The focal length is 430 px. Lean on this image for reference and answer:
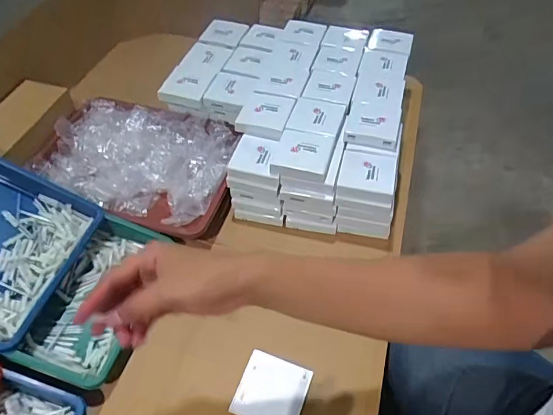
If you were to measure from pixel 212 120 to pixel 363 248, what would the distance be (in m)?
0.359

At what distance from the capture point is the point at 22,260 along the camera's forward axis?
1.964 ft

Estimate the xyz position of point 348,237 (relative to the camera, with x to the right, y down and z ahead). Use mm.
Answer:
(119, 50, 716)

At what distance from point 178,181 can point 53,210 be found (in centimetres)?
20.3

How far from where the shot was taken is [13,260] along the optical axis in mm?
596

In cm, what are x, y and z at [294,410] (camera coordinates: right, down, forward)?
(2.3, 25.9, 54.8)

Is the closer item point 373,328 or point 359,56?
point 373,328

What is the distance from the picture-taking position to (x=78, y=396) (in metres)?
0.526

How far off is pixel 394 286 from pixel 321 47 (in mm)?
574

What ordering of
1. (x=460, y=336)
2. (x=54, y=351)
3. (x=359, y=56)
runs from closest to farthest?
(x=460, y=336), (x=54, y=351), (x=359, y=56)

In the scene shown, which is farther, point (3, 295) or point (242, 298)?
point (3, 295)

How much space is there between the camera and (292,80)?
0.762 metres

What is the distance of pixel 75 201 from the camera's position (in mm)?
657

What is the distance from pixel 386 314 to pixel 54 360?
431 mm

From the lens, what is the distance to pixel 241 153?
2.232ft

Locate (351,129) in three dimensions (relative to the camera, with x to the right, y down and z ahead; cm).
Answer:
(12.1, -12.7, 69.9)

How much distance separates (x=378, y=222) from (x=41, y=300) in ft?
1.653

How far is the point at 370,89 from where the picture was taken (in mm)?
754

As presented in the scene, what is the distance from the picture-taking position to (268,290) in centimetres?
41.0

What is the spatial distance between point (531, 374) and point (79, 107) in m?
0.852

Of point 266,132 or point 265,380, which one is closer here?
point 265,380

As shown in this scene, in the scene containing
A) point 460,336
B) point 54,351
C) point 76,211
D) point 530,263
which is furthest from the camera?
point 76,211

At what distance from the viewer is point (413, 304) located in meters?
0.407
